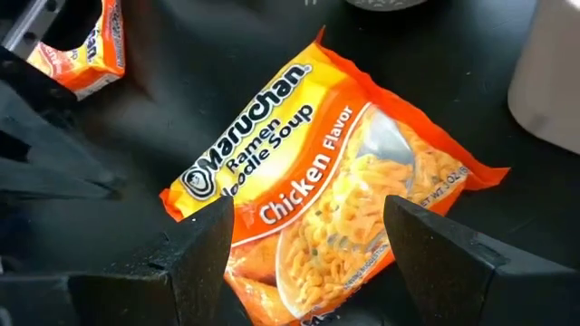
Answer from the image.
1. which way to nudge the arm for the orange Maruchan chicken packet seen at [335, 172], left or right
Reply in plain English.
From what I can see, right.
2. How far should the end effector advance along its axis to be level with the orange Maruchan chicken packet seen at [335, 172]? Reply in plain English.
1.3 inches.
